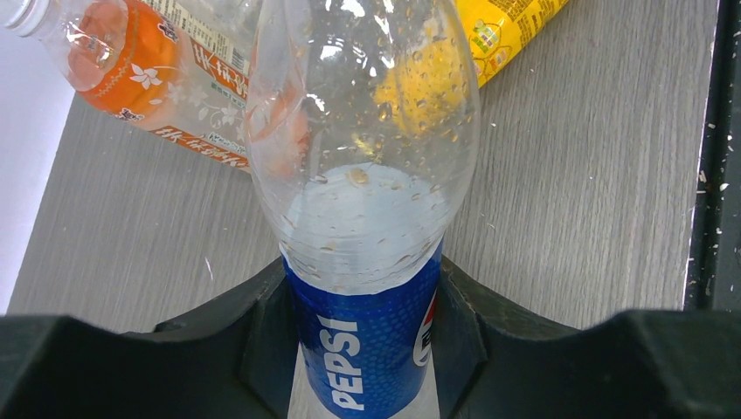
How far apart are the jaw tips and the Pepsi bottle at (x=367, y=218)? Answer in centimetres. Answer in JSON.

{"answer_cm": 7.1}

